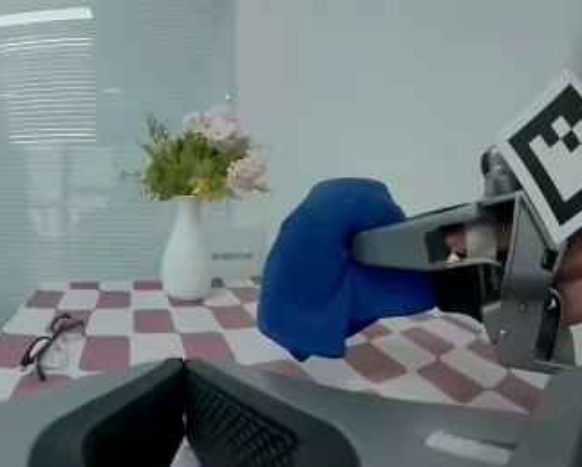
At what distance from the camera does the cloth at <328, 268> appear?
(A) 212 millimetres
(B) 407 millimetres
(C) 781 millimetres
(A)

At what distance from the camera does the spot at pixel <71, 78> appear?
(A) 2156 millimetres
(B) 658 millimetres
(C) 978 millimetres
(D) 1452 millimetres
(B)

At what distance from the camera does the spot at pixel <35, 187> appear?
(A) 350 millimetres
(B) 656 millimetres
(B)

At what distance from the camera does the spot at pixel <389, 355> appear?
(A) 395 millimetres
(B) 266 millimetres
(A)

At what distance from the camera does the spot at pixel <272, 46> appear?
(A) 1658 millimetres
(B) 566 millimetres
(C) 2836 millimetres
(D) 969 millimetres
(D)

